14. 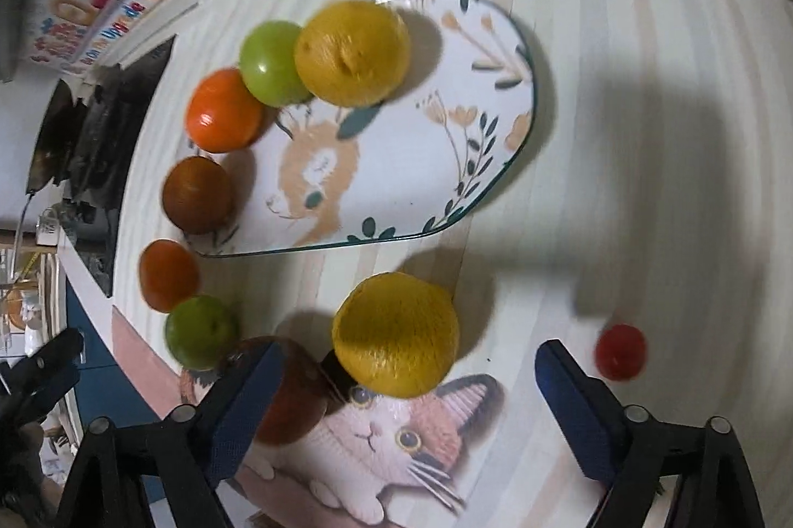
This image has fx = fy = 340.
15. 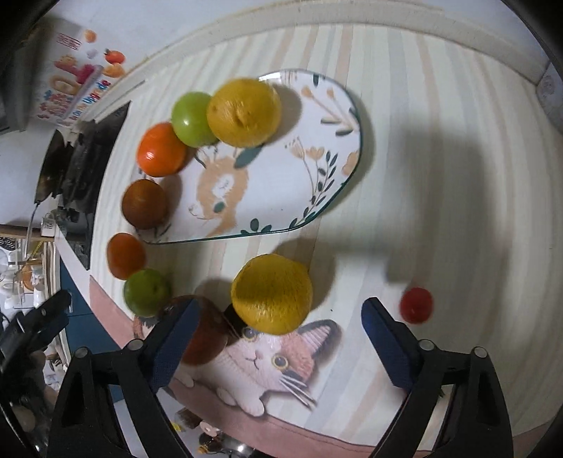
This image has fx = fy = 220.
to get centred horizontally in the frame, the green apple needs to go right.
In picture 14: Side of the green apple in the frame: left.
